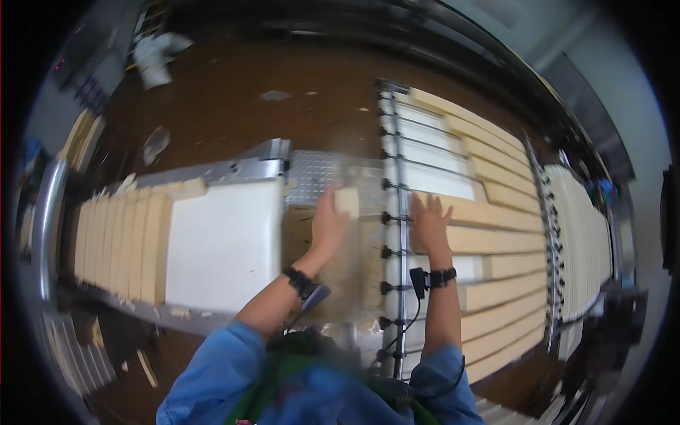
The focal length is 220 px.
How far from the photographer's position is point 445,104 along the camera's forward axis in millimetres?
770

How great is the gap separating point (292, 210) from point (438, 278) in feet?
3.106

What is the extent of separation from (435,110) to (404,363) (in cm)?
90.3

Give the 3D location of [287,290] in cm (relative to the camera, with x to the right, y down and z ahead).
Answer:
(-11.1, 12.9, 37.7)

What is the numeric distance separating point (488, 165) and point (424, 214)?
0.521 meters

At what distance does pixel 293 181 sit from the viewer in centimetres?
155.0

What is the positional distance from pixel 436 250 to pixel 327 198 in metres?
0.264

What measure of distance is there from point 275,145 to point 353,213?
35.9 cm

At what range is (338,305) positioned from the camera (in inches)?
46.83

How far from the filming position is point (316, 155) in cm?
158.5

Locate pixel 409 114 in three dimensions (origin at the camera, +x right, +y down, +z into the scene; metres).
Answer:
(0.239, -0.403, 0.742)

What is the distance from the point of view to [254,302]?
356 mm

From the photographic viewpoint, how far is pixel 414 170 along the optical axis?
26.18 inches

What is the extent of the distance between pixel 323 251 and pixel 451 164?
60.1 centimetres

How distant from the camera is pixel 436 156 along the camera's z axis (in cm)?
72.2

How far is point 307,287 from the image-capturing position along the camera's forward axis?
1.361 ft

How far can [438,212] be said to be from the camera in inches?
20.53

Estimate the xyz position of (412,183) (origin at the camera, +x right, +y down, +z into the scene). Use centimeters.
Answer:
(19.7, -11.0, 63.4)
